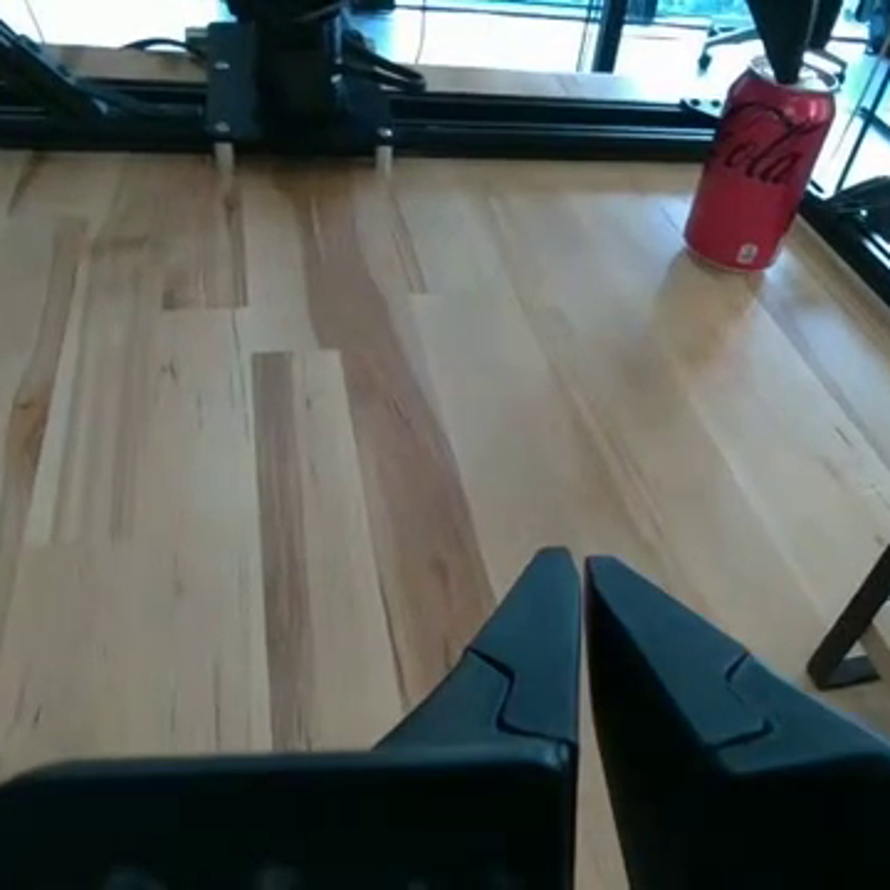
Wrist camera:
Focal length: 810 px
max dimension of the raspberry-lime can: 11 cm
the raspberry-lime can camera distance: 46 cm
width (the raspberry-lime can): 6 cm
